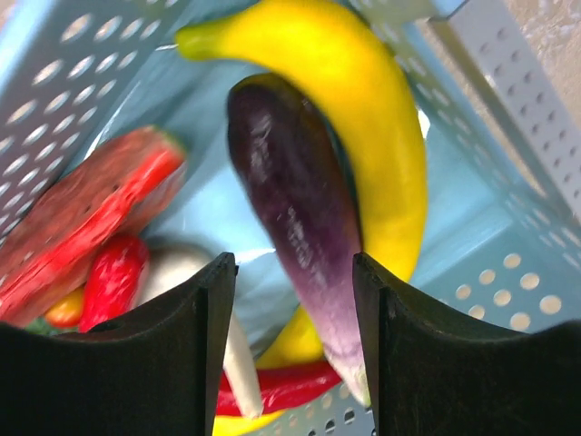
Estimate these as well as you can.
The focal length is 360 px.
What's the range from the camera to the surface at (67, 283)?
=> 0.163 m
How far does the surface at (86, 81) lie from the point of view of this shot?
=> 0.116 m
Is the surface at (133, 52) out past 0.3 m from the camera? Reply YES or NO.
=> NO
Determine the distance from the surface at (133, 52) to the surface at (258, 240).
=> 0.107 m
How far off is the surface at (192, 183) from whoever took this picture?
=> 0.181 m
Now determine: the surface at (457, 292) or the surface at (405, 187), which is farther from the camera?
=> the surface at (457, 292)
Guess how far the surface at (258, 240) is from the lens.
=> 0.198 m
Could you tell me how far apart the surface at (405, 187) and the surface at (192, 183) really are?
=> 0.103 m
